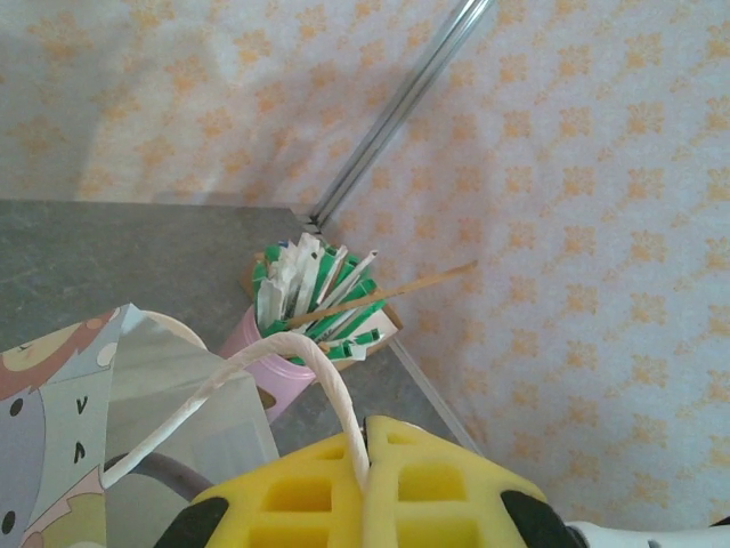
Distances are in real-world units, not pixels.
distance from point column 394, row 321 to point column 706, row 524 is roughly 543 millimetres
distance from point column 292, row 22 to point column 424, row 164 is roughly 362 millimetres
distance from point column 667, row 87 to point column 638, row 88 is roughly 36 millimetres
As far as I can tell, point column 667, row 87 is 622 millimetres from the camera.
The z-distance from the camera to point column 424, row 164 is 864 millimetres.
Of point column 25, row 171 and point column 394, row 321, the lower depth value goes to point column 25, row 171.
